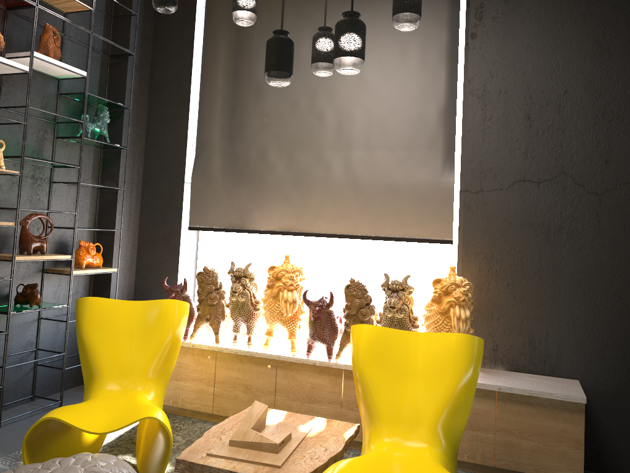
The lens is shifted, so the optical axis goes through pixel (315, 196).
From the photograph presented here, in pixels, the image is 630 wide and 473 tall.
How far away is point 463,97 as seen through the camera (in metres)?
3.89

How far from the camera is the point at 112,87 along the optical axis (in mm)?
4623

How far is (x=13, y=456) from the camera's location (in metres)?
3.02

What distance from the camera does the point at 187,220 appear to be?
471 cm

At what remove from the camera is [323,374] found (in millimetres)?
3451

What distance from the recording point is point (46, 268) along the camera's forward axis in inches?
160

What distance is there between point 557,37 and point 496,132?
710 mm

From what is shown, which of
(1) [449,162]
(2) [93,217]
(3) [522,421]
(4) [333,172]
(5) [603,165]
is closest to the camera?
(3) [522,421]

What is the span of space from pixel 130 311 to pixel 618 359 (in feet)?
9.55

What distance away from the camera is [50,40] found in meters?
3.77

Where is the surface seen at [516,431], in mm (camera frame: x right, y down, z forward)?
(1124, 1307, 3037)

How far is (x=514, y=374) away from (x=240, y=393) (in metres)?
1.76

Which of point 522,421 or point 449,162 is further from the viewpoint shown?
point 449,162

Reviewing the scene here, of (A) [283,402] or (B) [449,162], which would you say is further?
(B) [449,162]

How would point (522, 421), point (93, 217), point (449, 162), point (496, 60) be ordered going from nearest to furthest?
point (522, 421)
point (496, 60)
point (449, 162)
point (93, 217)

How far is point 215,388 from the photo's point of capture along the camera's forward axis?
3.70 metres

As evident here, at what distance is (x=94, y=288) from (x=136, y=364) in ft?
5.39

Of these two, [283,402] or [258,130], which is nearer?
[283,402]

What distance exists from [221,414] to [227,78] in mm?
2636

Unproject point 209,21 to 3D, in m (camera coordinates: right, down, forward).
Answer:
(-0.91, -1.51, 4.69)

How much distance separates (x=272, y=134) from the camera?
14.4 ft

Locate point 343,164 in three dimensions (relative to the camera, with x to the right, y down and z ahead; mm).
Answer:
(219, -251, 4163)

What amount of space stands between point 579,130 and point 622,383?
1.54 metres
